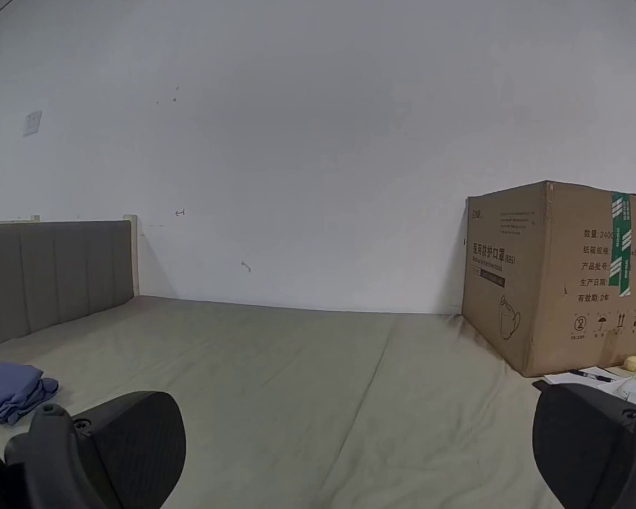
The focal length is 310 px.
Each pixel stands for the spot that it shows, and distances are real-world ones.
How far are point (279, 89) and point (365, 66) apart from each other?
0.387 metres

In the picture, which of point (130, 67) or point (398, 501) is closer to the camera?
point (398, 501)

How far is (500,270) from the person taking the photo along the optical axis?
84.8 centimetres

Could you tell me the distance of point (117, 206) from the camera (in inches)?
54.90

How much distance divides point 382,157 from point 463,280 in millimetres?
623

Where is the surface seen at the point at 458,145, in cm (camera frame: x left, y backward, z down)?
(-58.4, -117.5, -46.0)

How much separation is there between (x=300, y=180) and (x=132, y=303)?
3.003 ft

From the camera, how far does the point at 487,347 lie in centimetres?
84.7

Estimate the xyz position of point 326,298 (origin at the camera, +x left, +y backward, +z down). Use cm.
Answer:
(-3.3, -130.5, 18.6)

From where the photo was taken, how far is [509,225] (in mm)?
798

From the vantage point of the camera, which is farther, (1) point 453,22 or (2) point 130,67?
(2) point 130,67

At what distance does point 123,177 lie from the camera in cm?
137.6

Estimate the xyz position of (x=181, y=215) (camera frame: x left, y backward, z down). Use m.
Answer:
(0.626, -1.352, -0.172)

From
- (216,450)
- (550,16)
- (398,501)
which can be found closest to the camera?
(398,501)

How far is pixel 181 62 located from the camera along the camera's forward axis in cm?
128.6

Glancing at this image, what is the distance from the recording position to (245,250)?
1329mm

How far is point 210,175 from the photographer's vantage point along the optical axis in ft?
4.322

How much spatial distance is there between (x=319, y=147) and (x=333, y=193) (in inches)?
7.86

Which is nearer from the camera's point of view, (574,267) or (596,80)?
(574,267)

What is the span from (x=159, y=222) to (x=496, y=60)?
175.2 cm

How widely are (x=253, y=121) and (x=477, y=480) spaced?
1.397 meters

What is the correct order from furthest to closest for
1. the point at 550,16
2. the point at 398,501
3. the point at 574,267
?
1. the point at 550,16
2. the point at 574,267
3. the point at 398,501

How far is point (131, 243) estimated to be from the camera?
134.2cm
